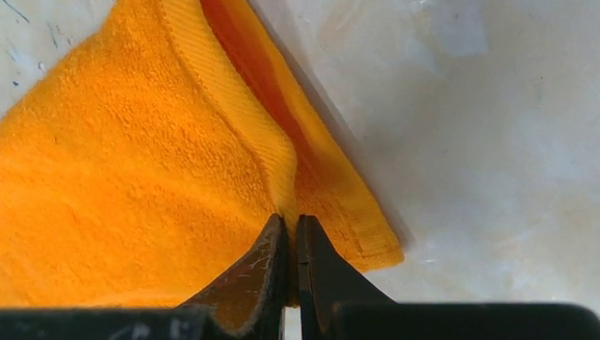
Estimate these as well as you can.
**Question:** camera to pixel (16,170) distance pls
**Answer:** 0.223 metres

**Question:** I need the actual distance from pixel (492,268) to pixel (372,257), not the on-screen one.
**Answer:** 0.039 metres

**Question:** In this photo, does pixel (372,257) lie less than 0.2 metres from the point the shot was taken from? Reply YES or NO.
**Answer:** YES

**Question:** Check the photo: how much farther is pixel (492,268) than pixel (450,31)?
**Answer:** 0.025 metres

**Question:** Please give distance of pixel (551,45) from pixel (450,31).
**Answer:** 0.024 metres

